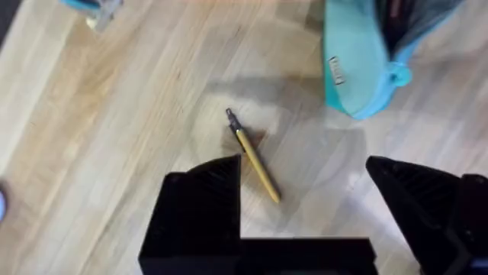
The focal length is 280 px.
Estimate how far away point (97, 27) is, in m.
0.394
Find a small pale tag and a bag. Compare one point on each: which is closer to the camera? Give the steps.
Small pale tag: at (335, 71), depth ≈ 33.2 cm
Bag: at (358, 65), depth ≈ 29.8 cm
Depths: 29.8 < 33.2
Answer: bag
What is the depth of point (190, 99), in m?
0.393
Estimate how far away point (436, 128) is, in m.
0.361
